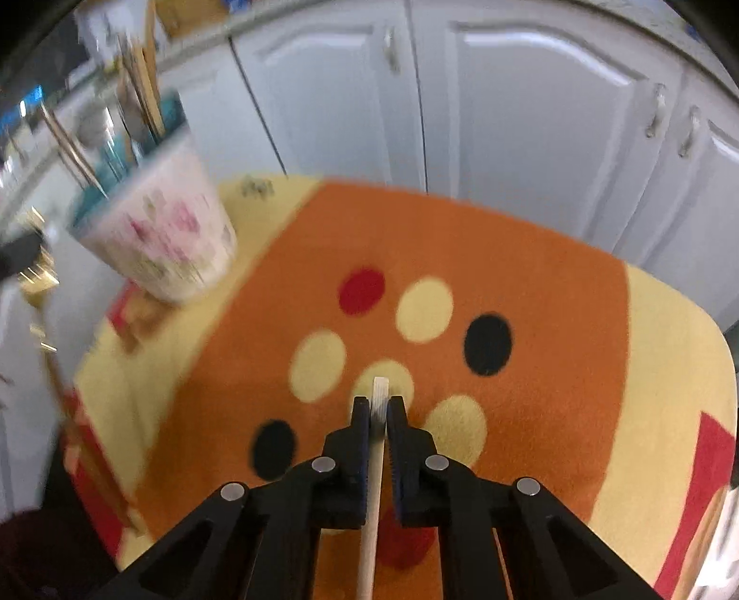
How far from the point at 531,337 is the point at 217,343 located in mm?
195

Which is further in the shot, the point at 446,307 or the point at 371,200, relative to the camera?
the point at 371,200

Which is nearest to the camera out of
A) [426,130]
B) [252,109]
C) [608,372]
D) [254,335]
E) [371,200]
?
[608,372]

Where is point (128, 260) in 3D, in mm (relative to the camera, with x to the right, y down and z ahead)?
(-159, -32, 145)

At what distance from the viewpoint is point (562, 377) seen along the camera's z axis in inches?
4.98

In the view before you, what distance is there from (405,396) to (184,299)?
18.4 cm

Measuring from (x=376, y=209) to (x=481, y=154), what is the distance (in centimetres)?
40.5

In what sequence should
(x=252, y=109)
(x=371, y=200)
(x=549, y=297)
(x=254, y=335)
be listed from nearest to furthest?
(x=549, y=297) < (x=254, y=335) < (x=371, y=200) < (x=252, y=109)

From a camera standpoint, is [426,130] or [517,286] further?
[426,130]

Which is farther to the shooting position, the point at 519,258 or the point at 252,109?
the point at 252,109

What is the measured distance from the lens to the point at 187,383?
0.164 m

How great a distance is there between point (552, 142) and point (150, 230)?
22.01 inches

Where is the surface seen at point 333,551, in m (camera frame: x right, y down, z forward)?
(-0.018, 0.117, 0.099)

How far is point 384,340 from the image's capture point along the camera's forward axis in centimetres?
15.7

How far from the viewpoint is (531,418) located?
0.391 feet

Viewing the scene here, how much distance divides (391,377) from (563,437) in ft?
0.313

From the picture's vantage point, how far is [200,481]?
0.413 feet

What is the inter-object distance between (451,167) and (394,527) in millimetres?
614

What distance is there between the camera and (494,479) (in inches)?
4.22

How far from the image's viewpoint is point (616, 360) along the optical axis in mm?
123

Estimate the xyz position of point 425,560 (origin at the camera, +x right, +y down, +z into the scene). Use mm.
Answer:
(25, 115, 91)

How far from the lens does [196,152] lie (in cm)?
15.8

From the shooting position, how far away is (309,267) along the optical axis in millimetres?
197
